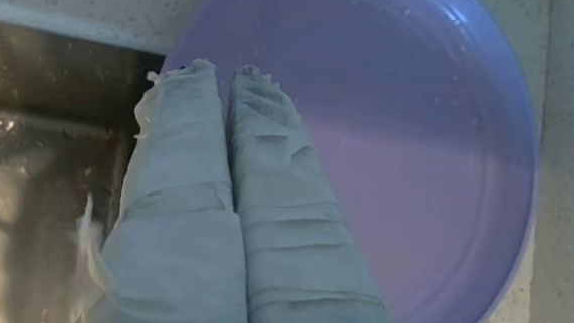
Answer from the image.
How far is the spot at (395, 60) from where the picture was taken? Tell me briefly.
Answer:
Depth: 32.3cm.
How far is the lilac plate near (395, 94) from where the picture was taken? Tell me briefly.
Answer:
Depth: 32.4cm.
How far is the spot at (416, 7) from where the picture was taken? Tell me briefly.
Answer:
Depth: 32.1cm.
How far is the spot at (51, 221) from where the picture was taken? Tell me briefly.
Answer:
Depth: 47.6cm.
How far is the spot at (293, 53) from where the picture was taken? Tell me briefly.
Answer:
Depth: 29.8cm.
How far is the spot at (469, 68) from where the picture was taken? Tell me briefly.
Answer:
Depth: 33.6cm.
Which one is closer to the lens, the spot at (404, 24) or the spot at (26, 1), in this image? Tell me briefly.
Answer:
The spot at (26, 1) is closer.
What's the spatial distance between the spot at (416, 7) and the lilac plate near (395, 94)? Tell me briefly.
Answer:
My estimate is 4.2cm.
